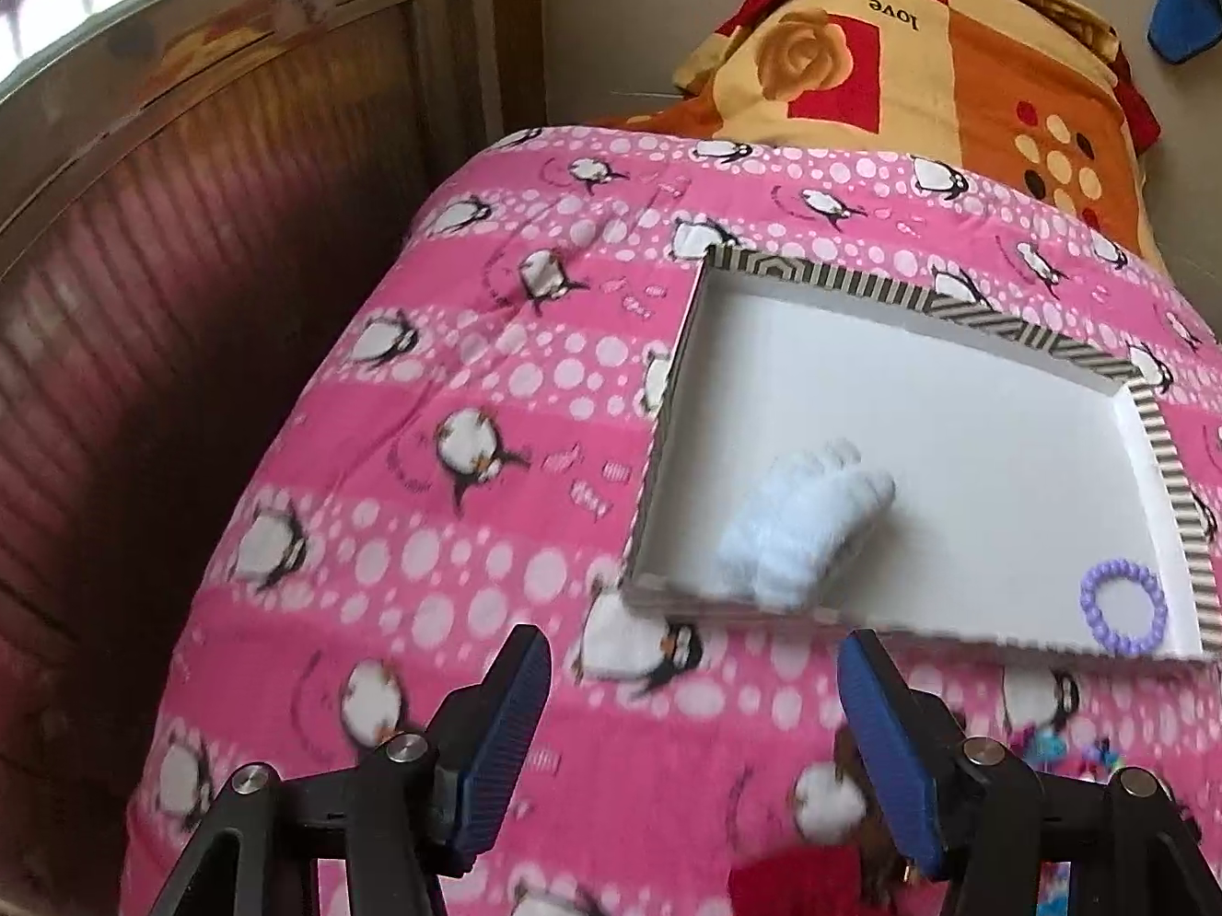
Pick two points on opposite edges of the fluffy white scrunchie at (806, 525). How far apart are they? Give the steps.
Real span ≈ 4.5 cm
Edges: (751, 493), (837, 563)
Span in pixels = √((837 − 751)² + (563 − 493)²) = 111 px
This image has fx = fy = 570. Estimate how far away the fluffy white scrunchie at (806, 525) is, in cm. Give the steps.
Distance from the camera = focal length × real span ÷ span in pixels = 570 × 4.5 ÷ 111 = 23.1 cm
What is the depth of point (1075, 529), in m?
0.276
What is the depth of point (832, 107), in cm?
42.2
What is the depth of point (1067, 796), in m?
0.065
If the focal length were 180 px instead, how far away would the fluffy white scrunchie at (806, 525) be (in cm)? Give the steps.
Distance from the camera = focal length × real span ÷ span in pixels = 180 × 4.5 ÷ 111 = 7.3 cm
